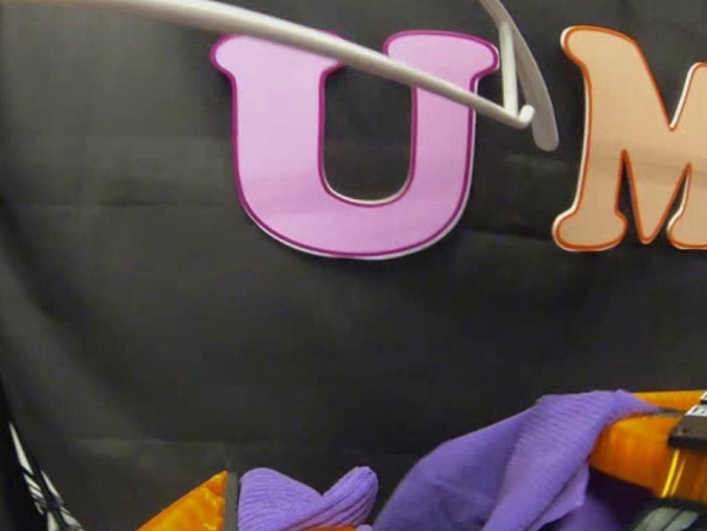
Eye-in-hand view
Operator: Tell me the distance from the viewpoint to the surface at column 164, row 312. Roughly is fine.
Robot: I'd estimate 0.47m.
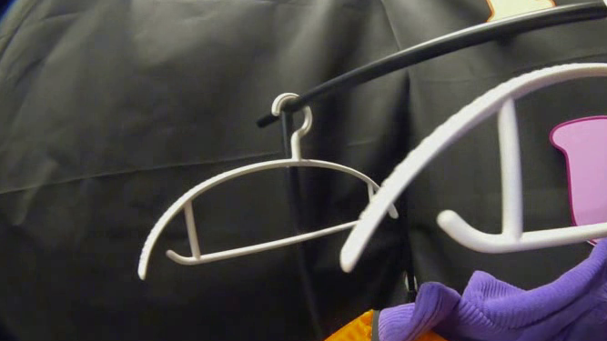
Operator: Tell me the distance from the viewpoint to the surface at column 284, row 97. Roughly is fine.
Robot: I'd estimate 0.32m.
